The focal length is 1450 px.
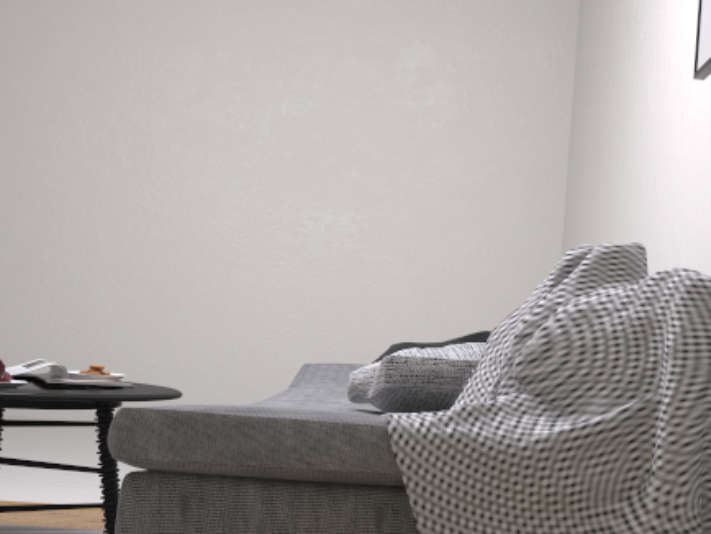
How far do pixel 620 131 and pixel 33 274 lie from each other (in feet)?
13.3

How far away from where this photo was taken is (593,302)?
2.41m

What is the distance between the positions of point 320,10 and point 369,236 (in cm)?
136

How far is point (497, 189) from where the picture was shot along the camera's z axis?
8533mm

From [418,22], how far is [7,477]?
13.3ft

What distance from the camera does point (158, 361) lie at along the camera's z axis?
8.60 m

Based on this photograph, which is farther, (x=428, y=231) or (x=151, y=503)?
(x=428, y=231)

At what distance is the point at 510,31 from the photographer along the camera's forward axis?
8567 millimetres

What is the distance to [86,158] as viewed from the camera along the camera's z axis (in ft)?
28.5

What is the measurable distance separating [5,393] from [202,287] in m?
5.23

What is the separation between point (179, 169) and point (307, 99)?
2.75ft

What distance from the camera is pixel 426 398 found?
121 inches

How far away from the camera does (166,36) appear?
8684 mm

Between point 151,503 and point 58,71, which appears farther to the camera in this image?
point 58,71

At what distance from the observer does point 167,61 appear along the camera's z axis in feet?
28.5

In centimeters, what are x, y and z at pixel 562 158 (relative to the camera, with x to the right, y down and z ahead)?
(122, -65, 851)

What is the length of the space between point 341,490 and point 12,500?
2932 millimetres

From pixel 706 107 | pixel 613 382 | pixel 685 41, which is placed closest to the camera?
pixel 613 382

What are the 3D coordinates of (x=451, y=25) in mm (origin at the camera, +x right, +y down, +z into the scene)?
(565, -1428, 8591)

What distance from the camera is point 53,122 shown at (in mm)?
8701

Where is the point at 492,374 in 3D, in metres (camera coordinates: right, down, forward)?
(0.25, 0.20, 2.71)

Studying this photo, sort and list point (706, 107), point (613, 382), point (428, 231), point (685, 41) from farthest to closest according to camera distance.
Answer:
point (428, 231), point (685, 41), point (706, 107), point (613, 382)

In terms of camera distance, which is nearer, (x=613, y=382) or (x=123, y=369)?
(x=613, y=382)
